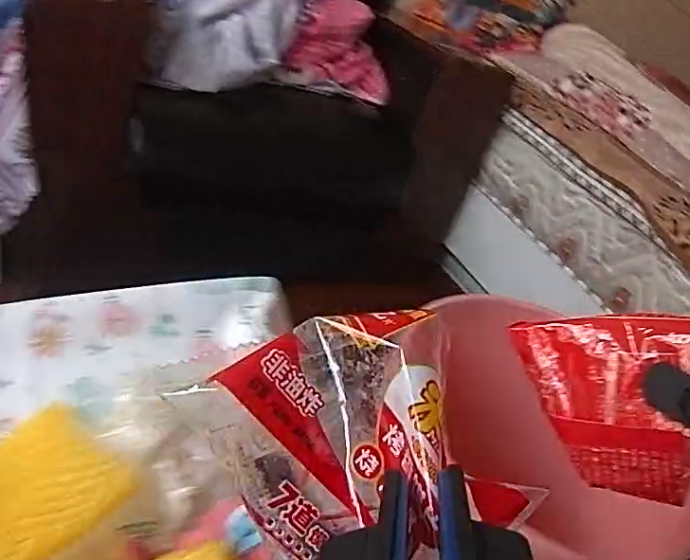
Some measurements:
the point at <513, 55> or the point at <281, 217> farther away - the point at <513, 55>
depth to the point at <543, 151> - 1108 mm
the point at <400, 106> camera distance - 1176 mm
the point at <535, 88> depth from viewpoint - 1299 mm
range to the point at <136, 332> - 320 mm
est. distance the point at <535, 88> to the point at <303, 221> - 656 mm
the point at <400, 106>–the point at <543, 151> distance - 306 mm
